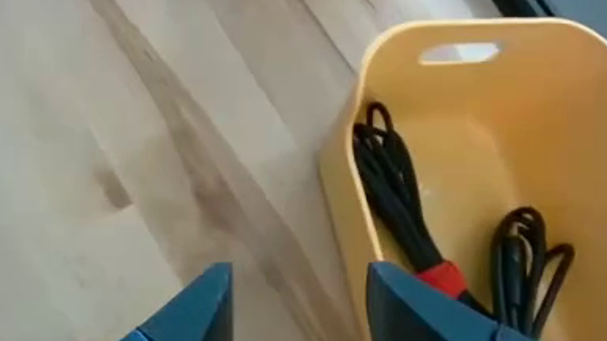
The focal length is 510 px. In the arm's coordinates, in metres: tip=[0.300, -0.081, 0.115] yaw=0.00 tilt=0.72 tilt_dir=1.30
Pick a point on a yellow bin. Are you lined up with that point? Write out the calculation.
Yellow bin: at (581, 128)
Spot straight below the gripper: (221, 333)
Gap right in the image ≈ 0.170 m
Gap up in the image ≈ 0.100 m
Image right, in the arm's axes = (cos(yaw), sin(yaw)) = (cos(0.00), sin(0.00)) = (1.000, 0.000)
Image up, in the arm's axes = (-sin(yaw), cos(yaw)) = (0.000, 1.000)
Move = gap right * image right + gap up * image up = 0.170 * (1.000, 0.000) + 0.100 * (0.000, 1.000) = (0.170, 0.100) m
Target = tip + move = (0.300, -0.081) + (0.170, 0.100) = (0.470, 0.019) m
Distance to move = sqrt(0.170^2 + 0.100^2) = 0.197 m
Lined up (within 0.02 m)? 0.197 >= 0.02, so no
